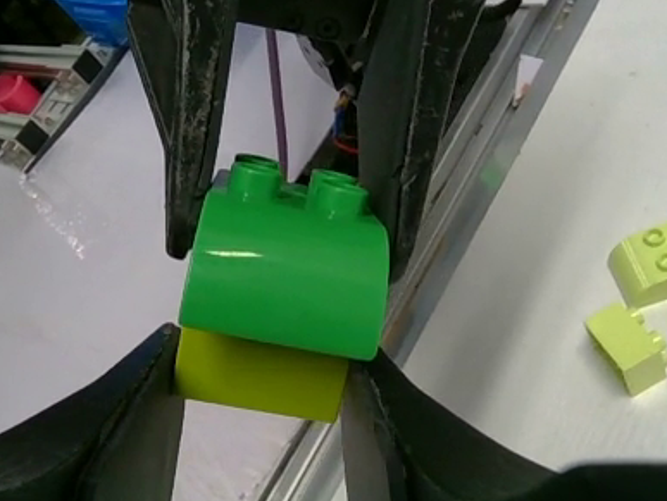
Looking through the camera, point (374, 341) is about 11cm away.
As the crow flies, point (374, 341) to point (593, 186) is 33cm.
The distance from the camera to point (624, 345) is 31cm.
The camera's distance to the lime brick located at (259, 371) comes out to 12cm.
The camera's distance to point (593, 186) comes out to 41cm.
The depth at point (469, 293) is 40cm.
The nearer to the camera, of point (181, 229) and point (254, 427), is point (181, 229).
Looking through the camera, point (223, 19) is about 12cm away.
